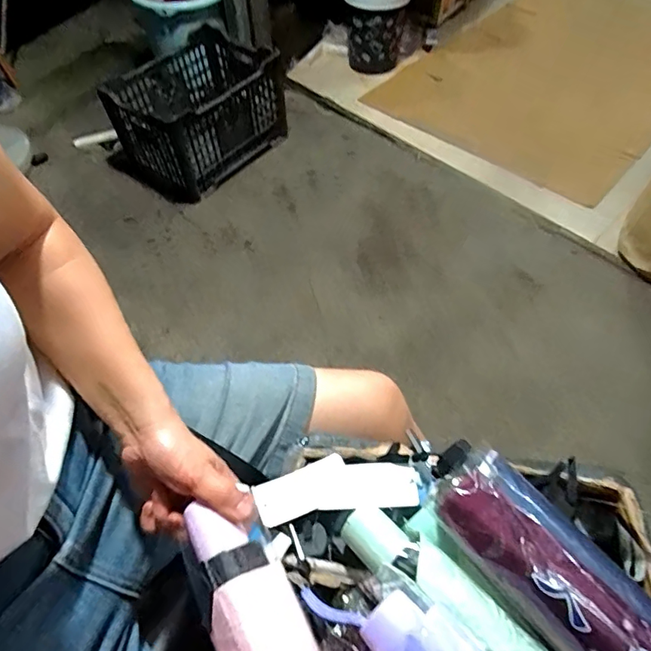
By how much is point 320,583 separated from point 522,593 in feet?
0.535

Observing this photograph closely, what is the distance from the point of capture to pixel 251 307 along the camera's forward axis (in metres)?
1.248

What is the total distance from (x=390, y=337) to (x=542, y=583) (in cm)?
90.1

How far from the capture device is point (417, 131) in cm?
165.0

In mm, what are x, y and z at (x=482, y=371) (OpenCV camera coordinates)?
(379, 112, 1148)

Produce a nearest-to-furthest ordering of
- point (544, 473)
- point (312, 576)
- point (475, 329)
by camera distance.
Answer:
point (312, 576), point (544, 473), point (475, 329)

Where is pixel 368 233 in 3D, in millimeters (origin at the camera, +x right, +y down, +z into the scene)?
(122, -262, 1357)

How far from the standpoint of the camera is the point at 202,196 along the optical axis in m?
1.500

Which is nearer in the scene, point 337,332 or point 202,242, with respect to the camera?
point 337,332

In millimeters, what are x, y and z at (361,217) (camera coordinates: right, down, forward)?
(105, -319, 1404)

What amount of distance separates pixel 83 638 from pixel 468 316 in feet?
3.544

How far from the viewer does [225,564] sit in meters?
0.342

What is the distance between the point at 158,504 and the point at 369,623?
0.184m

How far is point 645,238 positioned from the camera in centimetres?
123.2

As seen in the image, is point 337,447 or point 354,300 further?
point 354,300

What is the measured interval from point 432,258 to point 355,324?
302 mm

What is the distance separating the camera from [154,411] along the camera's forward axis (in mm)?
385

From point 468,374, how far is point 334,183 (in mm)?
714

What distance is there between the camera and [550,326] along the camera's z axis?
1.206 m

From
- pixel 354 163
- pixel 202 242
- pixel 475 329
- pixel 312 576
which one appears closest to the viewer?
pixel 312 576

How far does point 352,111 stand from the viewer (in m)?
1.747

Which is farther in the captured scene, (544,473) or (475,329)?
(475,329)

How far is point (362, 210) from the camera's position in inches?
56.29
